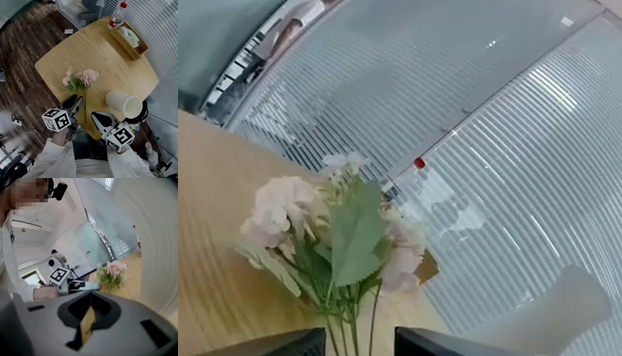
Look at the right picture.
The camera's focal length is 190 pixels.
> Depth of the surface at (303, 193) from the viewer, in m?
Approximately 0.110 m.
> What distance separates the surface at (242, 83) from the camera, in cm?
Approximately 130.0 cm.
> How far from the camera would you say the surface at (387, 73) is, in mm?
Approximately 801 mm.
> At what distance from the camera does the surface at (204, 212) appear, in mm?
Approximately 111 mm.
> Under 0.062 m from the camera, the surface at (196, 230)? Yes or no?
No.
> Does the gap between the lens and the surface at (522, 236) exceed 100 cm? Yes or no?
No.
